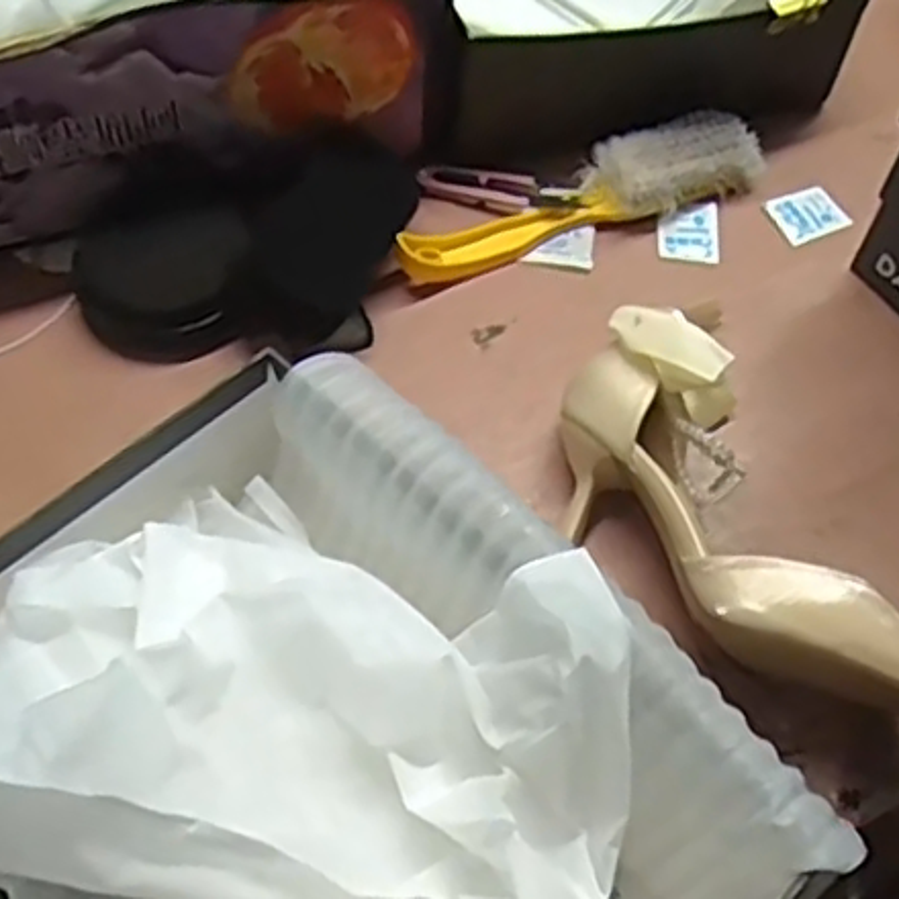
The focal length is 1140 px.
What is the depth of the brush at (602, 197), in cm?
65.8
